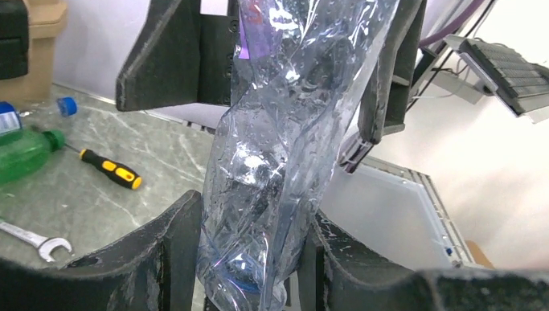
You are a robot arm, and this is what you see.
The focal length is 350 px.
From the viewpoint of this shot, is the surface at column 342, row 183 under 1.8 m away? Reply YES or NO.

YES.

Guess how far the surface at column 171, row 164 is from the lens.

0.61 m.

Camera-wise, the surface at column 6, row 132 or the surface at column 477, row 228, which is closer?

The surface at column 6, row 132.

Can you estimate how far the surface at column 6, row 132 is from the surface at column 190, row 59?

0.44 m.

